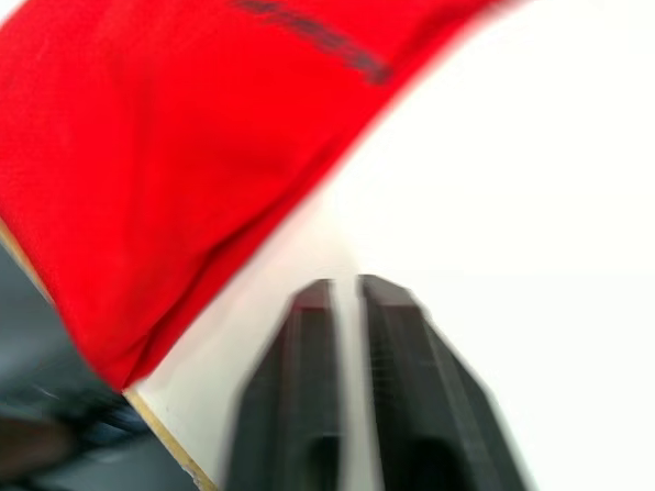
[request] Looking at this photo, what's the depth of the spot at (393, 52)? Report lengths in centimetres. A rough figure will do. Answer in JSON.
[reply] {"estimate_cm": 13}
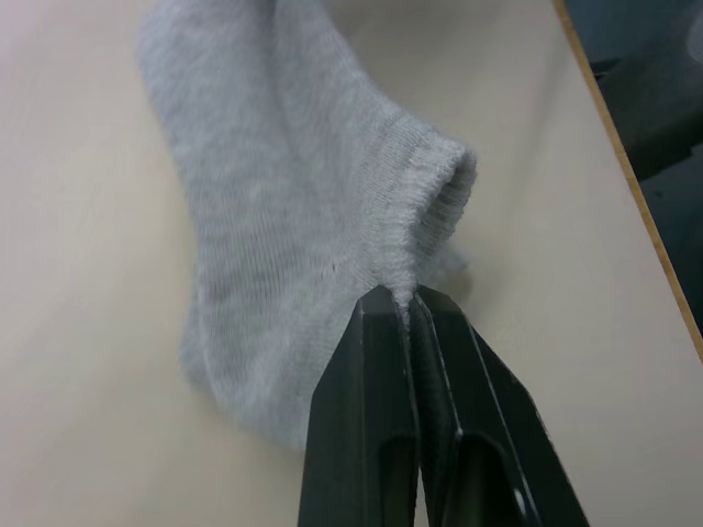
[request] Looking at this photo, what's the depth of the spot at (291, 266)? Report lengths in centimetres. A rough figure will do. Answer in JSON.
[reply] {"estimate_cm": 12}
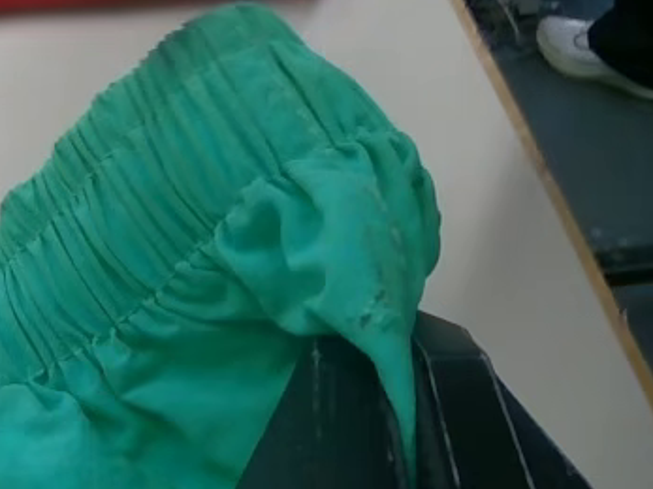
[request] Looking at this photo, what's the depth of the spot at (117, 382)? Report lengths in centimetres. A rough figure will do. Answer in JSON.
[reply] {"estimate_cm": 10}
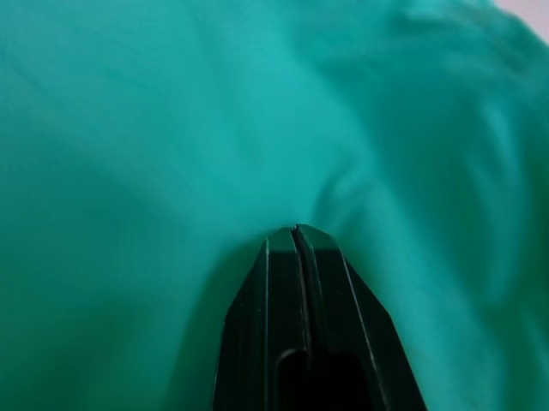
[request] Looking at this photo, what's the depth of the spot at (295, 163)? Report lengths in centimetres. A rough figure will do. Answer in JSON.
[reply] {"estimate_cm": 11}
